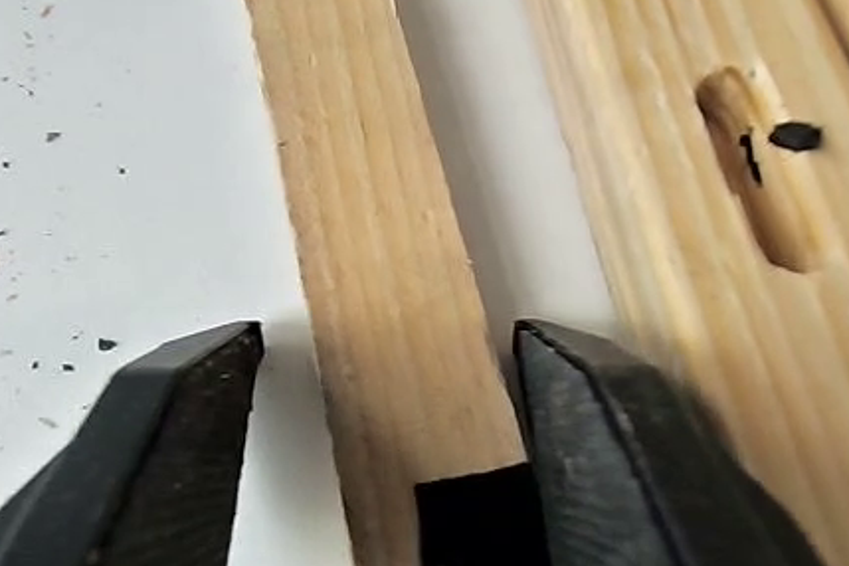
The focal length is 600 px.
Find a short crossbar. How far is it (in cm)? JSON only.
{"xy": [331, 80], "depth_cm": 11.1}
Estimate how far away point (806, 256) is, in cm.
9.3
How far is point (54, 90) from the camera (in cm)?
11.9
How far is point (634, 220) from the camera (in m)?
0.097
